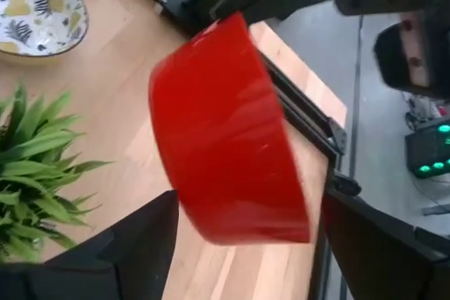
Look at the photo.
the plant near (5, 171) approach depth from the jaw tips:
4.9cm
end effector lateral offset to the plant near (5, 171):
12.9cm left
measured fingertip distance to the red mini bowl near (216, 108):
4.0cm
